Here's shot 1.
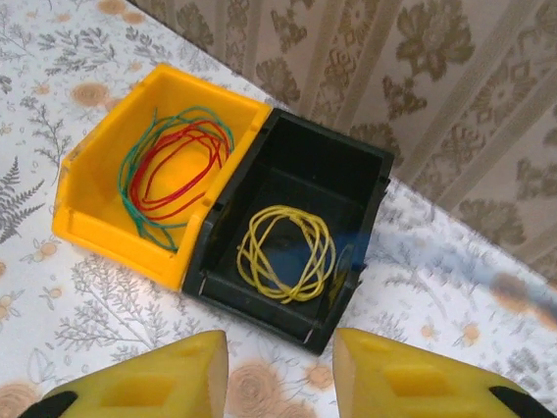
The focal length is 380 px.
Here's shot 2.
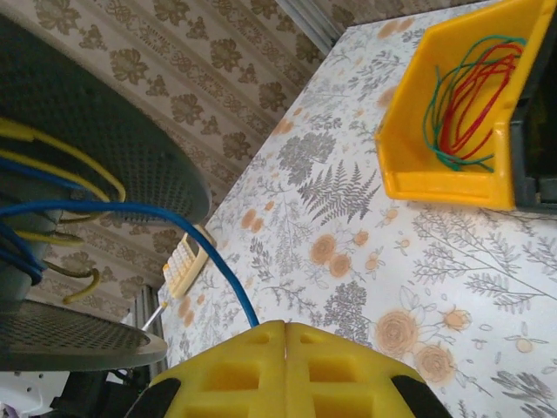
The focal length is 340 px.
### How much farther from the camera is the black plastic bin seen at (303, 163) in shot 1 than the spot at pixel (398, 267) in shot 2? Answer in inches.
2.2 inches

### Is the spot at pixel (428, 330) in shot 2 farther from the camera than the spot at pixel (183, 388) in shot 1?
Yes

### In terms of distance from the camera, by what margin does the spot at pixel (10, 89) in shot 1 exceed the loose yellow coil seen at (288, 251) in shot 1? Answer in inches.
2.5 inches

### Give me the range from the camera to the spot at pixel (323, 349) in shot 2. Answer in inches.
2.9 inches

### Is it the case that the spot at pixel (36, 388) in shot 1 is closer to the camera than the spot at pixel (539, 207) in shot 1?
Yes

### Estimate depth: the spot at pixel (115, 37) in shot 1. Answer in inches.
19.7 inches

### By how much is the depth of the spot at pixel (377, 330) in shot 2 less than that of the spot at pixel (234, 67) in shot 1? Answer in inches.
6.9 inches

